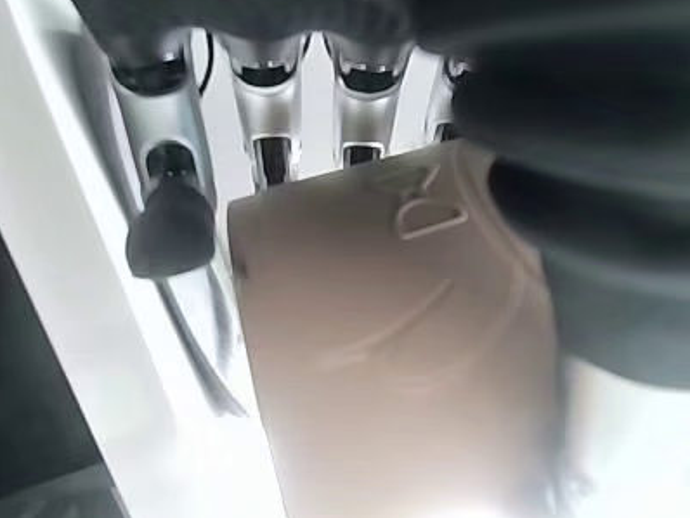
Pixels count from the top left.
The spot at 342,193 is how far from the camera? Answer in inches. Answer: 4.0 in
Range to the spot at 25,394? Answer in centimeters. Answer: 27.8 cm
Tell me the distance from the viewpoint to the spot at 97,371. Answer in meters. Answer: 0.147 m
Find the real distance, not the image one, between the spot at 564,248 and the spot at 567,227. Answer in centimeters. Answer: 0.3 cm
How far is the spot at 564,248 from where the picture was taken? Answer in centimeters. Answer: 6.4 cm
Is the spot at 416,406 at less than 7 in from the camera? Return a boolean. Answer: true
